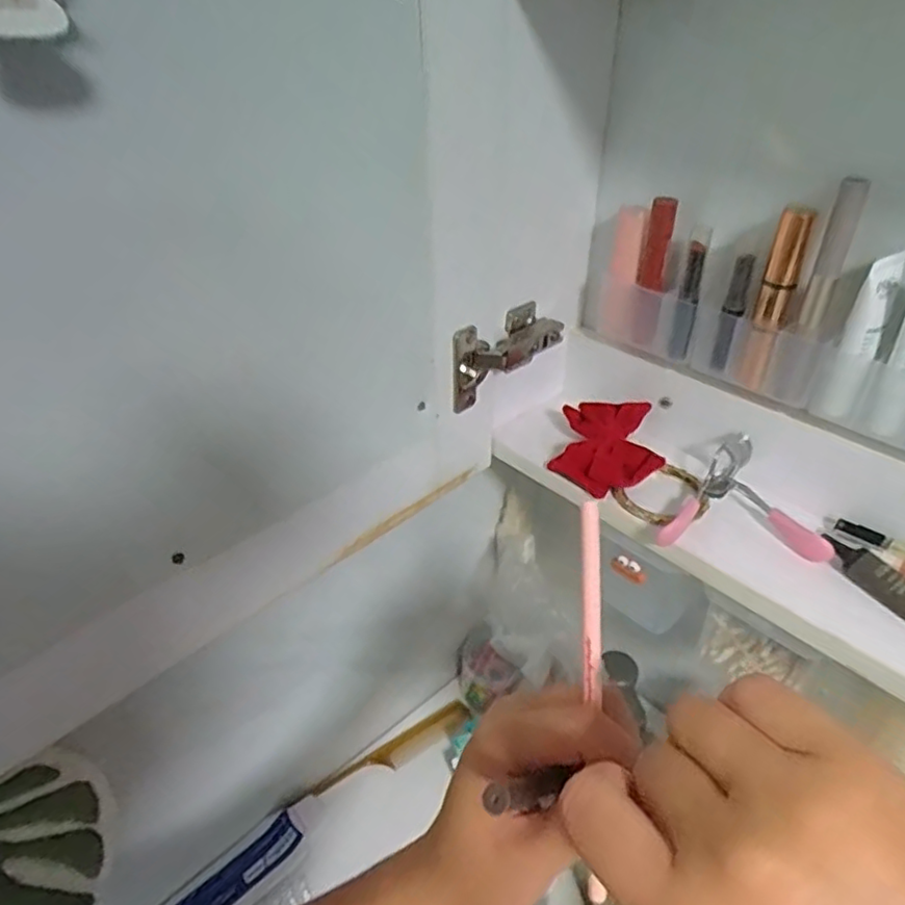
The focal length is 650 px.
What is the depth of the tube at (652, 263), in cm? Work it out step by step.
Edges: (664, 196), (639, 344)
Physical span ≈ 10.1 cm
Span in pixels = √((664 − 639)² + (344 − 196)²) = 150 px
Depth = focal length × physical span ÷ span in pixels = 650 × 10.1 ÷ 150 = 43.8 cm
